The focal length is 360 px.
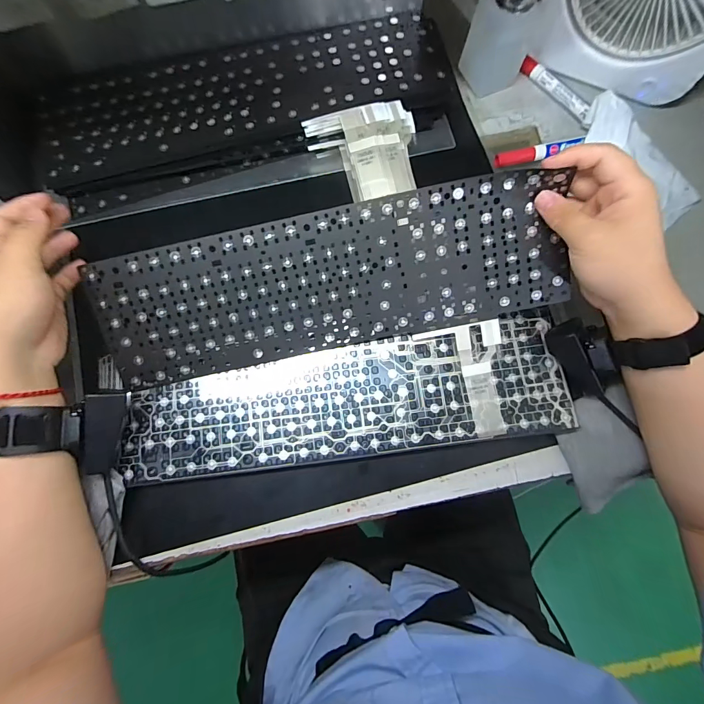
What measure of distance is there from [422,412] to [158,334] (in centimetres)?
26.0

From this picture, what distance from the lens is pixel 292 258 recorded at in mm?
322

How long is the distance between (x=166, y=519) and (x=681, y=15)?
0.705 meters

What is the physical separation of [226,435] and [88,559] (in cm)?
14.5

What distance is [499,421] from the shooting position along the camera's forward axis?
33.9 cm

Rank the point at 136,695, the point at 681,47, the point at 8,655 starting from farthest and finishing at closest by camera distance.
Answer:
the point at 136,695
the point at 681,47
the point at 8,655

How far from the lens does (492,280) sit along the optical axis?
332 mm

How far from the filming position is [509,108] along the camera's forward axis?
1.437 feet

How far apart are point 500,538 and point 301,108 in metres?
0.662

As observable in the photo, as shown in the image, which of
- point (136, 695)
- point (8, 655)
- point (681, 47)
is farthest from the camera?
point (136, 695)

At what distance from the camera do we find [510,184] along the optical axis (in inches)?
11.98

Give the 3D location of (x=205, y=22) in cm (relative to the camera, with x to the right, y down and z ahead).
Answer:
(-16.8, -37.9, 41.8)

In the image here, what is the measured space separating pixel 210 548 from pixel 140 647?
45.8 centimetres

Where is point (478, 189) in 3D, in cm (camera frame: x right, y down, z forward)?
(10.7, -13.7, 30.6)

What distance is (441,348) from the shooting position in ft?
1.168

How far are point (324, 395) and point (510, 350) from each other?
0.188 m

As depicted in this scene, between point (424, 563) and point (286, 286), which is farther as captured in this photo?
point (424, 563)

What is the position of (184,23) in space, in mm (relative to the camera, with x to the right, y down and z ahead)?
(-191, -376, 416)

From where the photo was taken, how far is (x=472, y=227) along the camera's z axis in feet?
1.047

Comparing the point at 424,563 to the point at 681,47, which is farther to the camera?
the point at 424,563

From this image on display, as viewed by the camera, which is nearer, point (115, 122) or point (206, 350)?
point (206, 350)

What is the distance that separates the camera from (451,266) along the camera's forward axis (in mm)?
329

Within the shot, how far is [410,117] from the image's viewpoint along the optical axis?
39.3 cm
